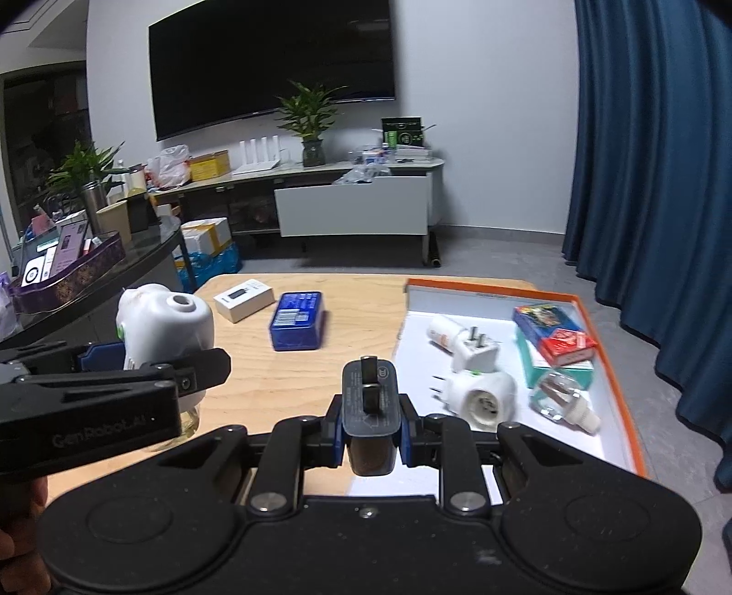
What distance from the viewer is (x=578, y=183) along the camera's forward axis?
3.810 feet

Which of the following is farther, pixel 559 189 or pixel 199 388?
pixel 559 189

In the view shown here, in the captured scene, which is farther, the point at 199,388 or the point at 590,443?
the point at 590,443

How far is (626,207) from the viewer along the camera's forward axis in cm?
86.0

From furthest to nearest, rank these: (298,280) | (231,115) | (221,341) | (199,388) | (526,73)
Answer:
(231,115) → (526,73) → (298,280) → (221,341) → (199,388)

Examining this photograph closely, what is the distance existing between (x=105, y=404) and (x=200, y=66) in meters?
1.87

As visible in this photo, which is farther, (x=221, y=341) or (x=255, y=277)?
(x=255, y=277)

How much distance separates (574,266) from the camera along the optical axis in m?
1.34

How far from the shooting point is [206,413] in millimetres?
299

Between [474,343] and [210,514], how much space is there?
0.28 m

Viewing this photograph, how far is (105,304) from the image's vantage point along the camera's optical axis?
20.36 inches

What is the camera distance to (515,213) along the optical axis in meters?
1.49

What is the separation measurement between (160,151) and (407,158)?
1403 millimetres

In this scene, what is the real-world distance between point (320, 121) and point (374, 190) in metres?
0.46

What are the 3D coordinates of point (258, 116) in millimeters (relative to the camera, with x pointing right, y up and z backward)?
(-526, 998, -1370)

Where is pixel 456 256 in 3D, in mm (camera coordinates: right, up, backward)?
(381, 297, -1434)

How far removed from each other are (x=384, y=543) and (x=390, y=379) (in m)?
0.07

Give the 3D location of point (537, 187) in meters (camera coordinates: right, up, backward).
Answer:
(0.794, 0.647, -1.381)

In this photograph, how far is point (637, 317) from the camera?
0.88 metres

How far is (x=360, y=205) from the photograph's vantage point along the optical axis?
3.796ft

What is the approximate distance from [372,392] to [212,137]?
1.85 m

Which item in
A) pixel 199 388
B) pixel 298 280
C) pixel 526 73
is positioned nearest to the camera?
pixel 199 388

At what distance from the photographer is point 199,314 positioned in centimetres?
13.8
